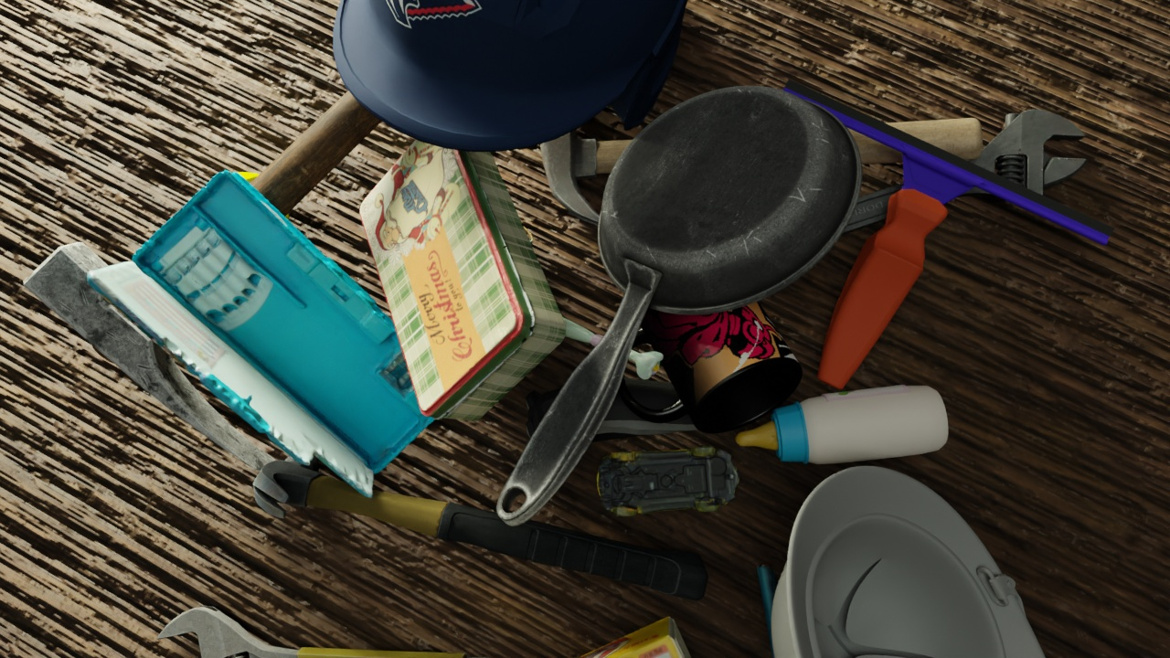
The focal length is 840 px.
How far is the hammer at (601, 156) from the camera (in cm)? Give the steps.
Edge pixels: (542, 164), (983, 148)
Physical size across the view: about 34.1 cm
Size in pixels = sqrt((983 - 542)^2 + (164 - 148)^2) = 441 px
Distance from the camera = focal length * physical size / size in pixels = 840 * 34.1 / 441 = 65.0 cm
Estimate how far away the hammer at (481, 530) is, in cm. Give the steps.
Edge pixels: (254, 484), (707, 573)
Physical size across the view: about 33.5 cm
Size in pixels = sqrt((707 - 254)^2 + (573 - 484)^2) = 462 px
Distance from the camera = focal length * physical size / size in pixels = 840 * 33.5 / 462 = 60.9 cm
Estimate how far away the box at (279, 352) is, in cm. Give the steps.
Edge pixels: (160, 227), (406, 446)
Physical size across the view: about 22.1 cm
Size in pixels = sqrt((406 - 160)^2 + (446 - 227)^2) = 329 px
Distance from the camera = focal length * physical size / size in pixels = 840 * 22.1 / 329 = 56.4 cm
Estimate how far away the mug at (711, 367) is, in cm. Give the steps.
Edge pixels: (661, 365), (801, 365)
Physical size across the view: about 9.9 cm
Size in pixels = 801 - 661 = 140 px
Distance from the camera = focal length * physical size / size in pixels = 840 * 9.9 / 140 = 59.4 cm
